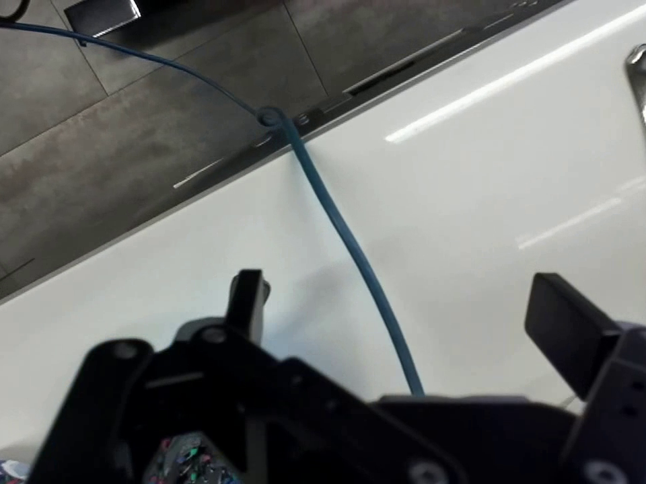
Point (440, 292) appears at a camera distance of 40 cm.
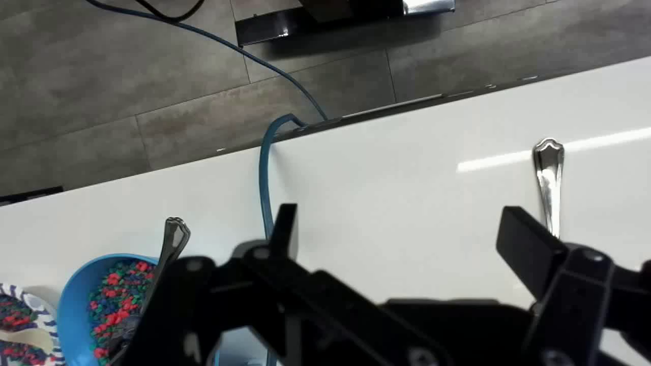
Point (265, 34) appears at a camera distance of 107 cm.
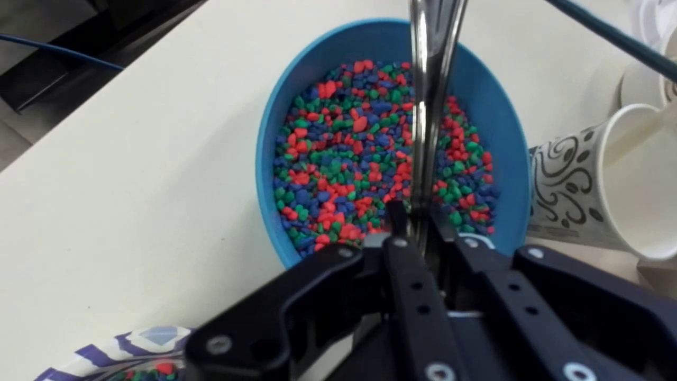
Point (181, 87) appears at a camera distance of 24 cm.
